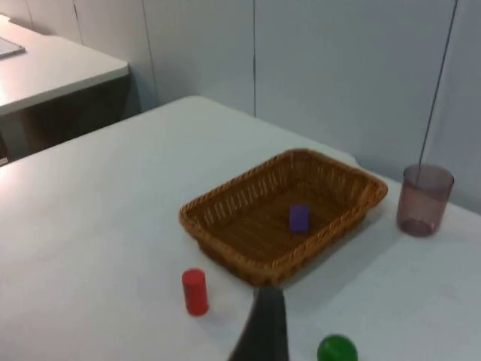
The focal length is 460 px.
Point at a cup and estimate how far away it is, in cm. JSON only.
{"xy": [428, 183], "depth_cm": 70.2}
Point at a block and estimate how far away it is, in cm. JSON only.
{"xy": [297, 210], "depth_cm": 70.7}
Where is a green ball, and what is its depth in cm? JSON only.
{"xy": [336, 347], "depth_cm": 50.2}
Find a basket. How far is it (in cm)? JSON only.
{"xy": [237, 222], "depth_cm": 73.9}
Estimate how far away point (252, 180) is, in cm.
75.8
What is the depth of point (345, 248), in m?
0.690
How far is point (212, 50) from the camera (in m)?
1.102
